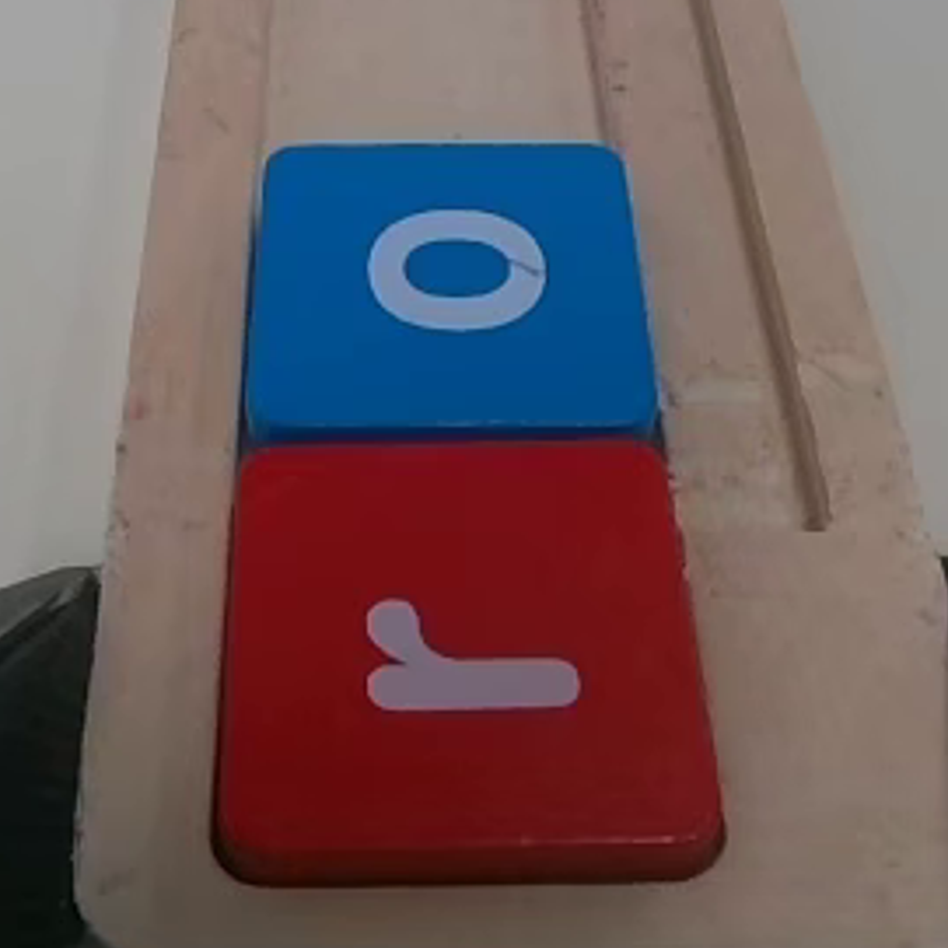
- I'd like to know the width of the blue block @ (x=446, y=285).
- 3.1 cm
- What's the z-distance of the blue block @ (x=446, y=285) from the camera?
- 11.0 cm
